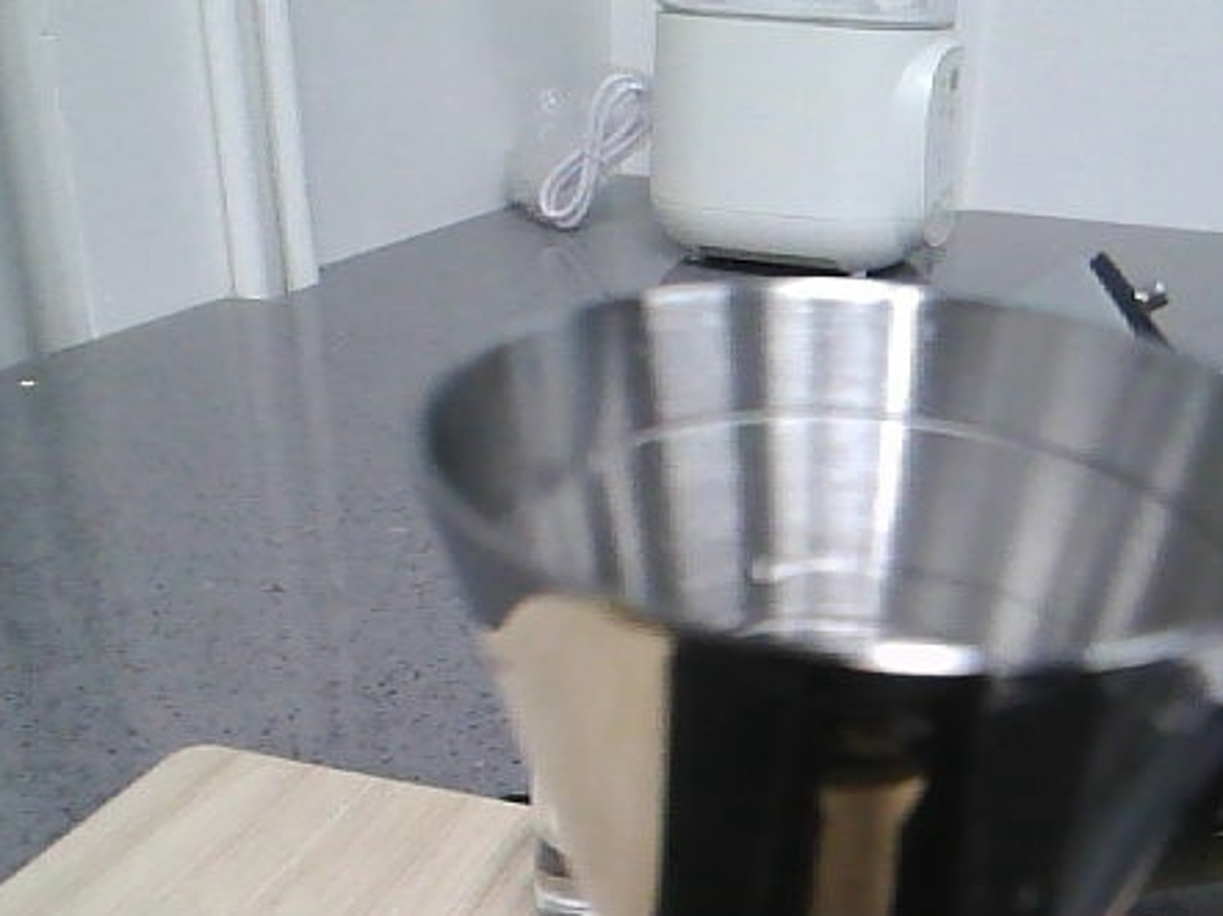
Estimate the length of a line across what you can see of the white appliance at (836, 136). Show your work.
True size ≈ 21.4 cm
Edge pixels: (654, 136), (955, 136)
Apparent size = 955 − 654 = 301 px
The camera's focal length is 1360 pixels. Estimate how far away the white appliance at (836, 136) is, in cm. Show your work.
Depth = focal length × true size / apparent size = 1360 × 21.4 / 301 = 96.7 cm
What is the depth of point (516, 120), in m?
1.11
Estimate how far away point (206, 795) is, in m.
0.32
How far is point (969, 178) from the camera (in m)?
1.26
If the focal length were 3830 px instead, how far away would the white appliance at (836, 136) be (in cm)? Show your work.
Depth = focal length × true size / apparent size = 3830 × 21.4 / 301 = 272.3 cm
